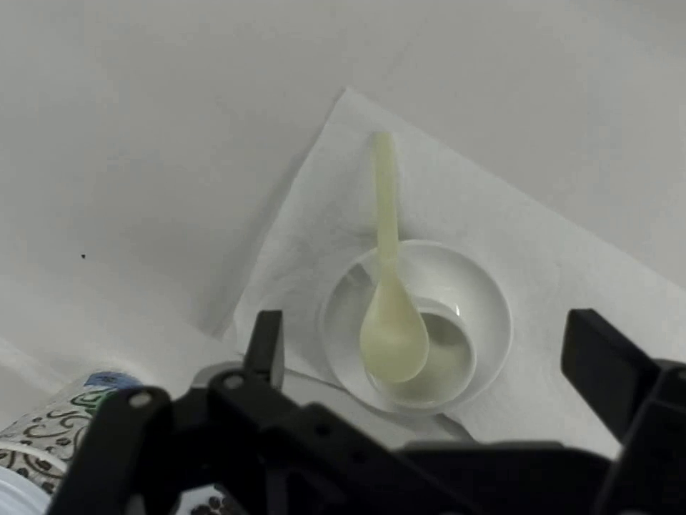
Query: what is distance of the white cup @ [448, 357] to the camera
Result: 31.1 centimetres
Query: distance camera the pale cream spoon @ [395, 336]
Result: 27.7 centimetres
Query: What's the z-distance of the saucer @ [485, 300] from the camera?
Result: 32.2 centimetres
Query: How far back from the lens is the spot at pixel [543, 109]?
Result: 30.7 centimetres
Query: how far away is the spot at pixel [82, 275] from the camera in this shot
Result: 35.4 centimetres
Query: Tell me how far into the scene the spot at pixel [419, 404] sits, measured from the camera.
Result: 31.6 centimetres
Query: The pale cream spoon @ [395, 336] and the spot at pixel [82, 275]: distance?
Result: 22.2 centimetres
